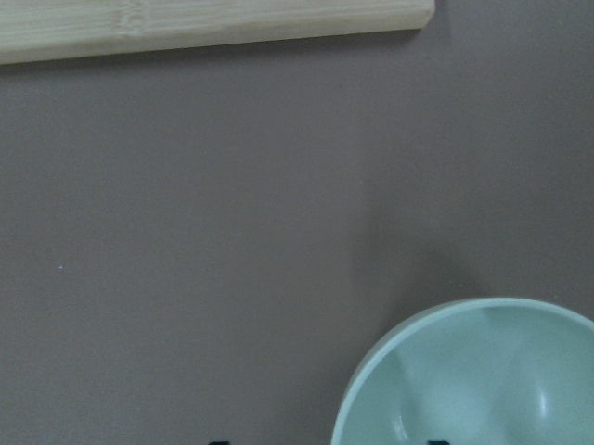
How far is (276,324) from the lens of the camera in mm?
224

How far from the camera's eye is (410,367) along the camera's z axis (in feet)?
0.715

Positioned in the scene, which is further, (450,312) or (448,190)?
(448,190)

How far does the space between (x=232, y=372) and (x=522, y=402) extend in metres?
0.148

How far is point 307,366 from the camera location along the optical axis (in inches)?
8.88

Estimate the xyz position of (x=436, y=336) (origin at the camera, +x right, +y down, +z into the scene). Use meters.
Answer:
(0.069, 0.055, 0.213)

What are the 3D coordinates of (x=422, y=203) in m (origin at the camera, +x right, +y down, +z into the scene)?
(0.065, -0.011, 0.222)

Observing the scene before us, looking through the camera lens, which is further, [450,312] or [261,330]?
[261,330]

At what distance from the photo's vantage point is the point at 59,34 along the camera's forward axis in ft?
0.672

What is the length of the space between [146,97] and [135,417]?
16.7cm

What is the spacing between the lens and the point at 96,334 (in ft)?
0.738

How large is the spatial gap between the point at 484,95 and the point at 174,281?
0.186 m

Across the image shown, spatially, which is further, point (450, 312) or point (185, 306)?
point (185, 306)

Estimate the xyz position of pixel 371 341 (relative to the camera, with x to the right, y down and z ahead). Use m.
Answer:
(0.039, 0.062, 0.226)

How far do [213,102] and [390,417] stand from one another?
0.183 metres

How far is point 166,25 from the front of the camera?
8.06 inches

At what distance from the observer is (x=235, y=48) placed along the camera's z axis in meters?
0.219

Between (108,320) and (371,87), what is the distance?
18.2cm

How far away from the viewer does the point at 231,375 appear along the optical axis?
0.226 metres

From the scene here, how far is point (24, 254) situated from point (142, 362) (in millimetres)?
83

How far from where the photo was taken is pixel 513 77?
0.719ft
